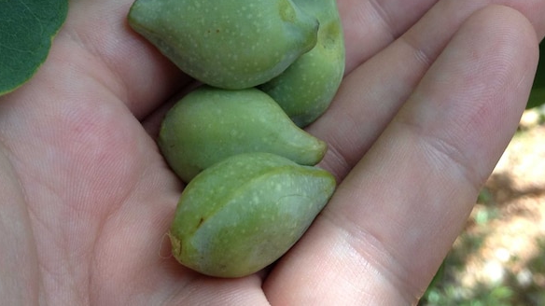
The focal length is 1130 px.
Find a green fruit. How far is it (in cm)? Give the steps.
Pixel: (225, 24)
Endpoints: (132, 7), (314, 41)
Span in the image = sqrt((314 - 132)**2 + (41 - 7)**2) = 185 px
Physical span ~ 3.4 cm
Depth = focal length * physical span / span in the image = 1130 * 3.4 / 185 = 20.8 cm
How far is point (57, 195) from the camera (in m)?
0.190
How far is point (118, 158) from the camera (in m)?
0.199
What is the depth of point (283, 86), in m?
0.216
